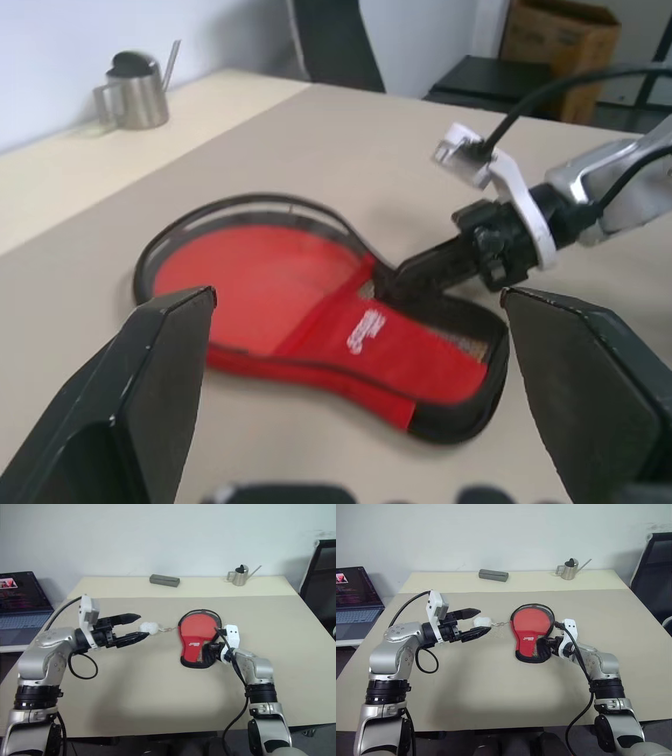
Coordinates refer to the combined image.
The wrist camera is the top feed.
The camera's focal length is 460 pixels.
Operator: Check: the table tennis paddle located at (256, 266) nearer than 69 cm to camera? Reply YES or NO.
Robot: YES
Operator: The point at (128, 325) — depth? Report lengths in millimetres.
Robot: 74
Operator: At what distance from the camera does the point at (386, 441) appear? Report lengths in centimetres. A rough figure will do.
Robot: 26
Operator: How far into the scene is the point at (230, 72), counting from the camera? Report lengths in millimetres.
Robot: 867
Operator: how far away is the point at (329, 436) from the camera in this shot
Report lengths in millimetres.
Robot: 257
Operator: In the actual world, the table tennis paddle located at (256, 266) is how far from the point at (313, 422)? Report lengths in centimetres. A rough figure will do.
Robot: 14
